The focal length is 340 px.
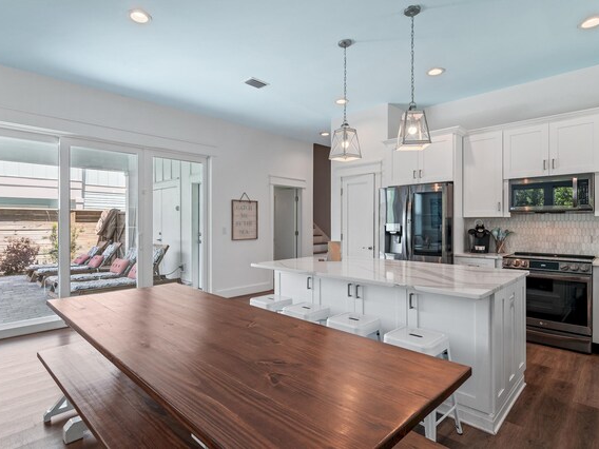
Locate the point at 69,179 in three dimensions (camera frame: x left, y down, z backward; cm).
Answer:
(285, -55, -413)

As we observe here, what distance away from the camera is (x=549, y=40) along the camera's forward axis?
127 inches

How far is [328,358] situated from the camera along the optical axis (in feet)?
3.86

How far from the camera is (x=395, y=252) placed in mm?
4594

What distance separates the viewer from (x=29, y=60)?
11.3 ft

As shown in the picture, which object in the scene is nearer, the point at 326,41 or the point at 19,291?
the point at 326,41

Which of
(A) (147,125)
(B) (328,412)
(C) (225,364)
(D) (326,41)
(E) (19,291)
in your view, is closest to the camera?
(B) (328,412)

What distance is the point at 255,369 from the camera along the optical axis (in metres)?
1.09

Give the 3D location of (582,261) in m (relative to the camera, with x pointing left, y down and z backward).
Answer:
(-2.75, 0.36, -3.40)

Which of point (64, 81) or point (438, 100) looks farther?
point (438, 100)

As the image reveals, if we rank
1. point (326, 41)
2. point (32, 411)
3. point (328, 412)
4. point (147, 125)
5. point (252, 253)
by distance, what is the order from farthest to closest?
1. point (252, 253)
2. point (147, 125)
3. point (326, 41)
4. point (32, 411)
5. point (328, 412)

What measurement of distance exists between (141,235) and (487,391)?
4322 millimetres

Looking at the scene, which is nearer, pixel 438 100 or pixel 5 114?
pixel 5 114

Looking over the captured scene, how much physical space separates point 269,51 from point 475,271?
2751 millimetres

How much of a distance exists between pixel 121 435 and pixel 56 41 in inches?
135

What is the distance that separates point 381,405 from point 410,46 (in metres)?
3.36

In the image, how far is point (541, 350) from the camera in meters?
3.54

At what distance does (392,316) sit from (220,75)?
3170 mm

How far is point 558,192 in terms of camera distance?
3.76 meters

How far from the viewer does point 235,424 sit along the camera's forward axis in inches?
30.9

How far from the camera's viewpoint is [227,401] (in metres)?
0.89

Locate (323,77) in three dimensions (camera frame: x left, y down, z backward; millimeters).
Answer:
(-272, -1709, -3968)

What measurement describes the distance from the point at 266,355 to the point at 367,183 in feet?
13.8
